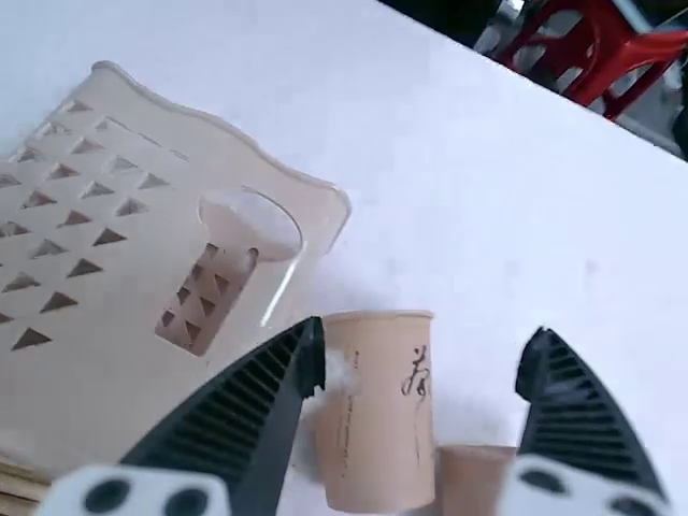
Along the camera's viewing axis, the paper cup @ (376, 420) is 215 mm out.
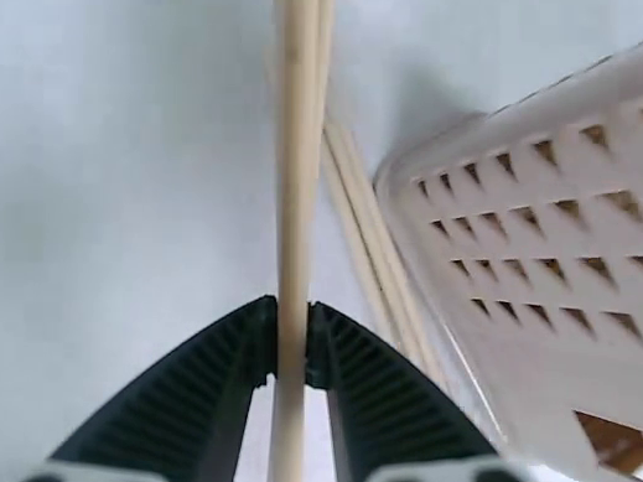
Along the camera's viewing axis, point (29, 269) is 185 mm out.
